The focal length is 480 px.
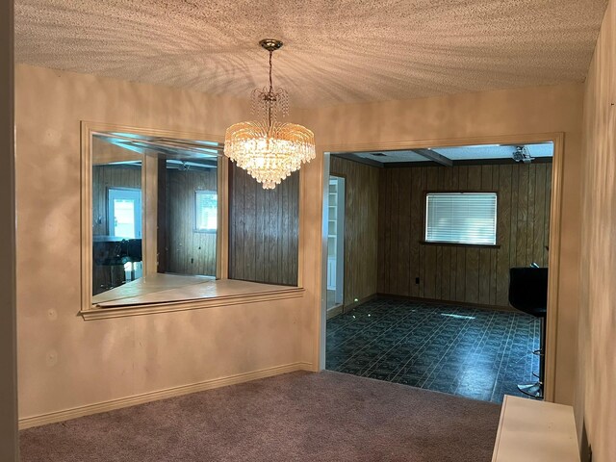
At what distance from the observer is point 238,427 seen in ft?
10.8

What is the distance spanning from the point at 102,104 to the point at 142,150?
0.55 meters

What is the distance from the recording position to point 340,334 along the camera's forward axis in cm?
606

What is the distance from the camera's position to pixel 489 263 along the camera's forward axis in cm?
791

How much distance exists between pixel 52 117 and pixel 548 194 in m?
6.93

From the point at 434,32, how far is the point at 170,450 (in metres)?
2.88

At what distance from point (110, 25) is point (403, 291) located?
23.0 ft

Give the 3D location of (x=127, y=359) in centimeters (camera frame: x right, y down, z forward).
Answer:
(-136, 97, 362)

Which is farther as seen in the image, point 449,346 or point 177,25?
point 449,346

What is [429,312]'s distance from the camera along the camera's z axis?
7.51 m

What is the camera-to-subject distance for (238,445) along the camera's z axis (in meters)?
3.07

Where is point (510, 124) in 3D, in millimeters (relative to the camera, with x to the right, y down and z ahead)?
(1530, -803, 3615)

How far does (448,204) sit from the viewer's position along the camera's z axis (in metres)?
8.30

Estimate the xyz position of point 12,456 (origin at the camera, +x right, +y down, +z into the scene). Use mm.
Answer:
(-282, 215, 456)

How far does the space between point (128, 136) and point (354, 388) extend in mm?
2751

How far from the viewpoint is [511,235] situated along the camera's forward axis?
7.77 meters

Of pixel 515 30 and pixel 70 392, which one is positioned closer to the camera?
pixel 515 30

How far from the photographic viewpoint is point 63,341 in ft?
11.0

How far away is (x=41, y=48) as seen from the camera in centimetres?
282

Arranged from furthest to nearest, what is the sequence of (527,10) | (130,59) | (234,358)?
(234,358) > (130,59) > (527,10)

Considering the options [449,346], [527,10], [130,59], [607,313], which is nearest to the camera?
[607,313]

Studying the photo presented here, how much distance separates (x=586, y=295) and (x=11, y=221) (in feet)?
9.11

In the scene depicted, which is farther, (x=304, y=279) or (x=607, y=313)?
(x=304, y=279)
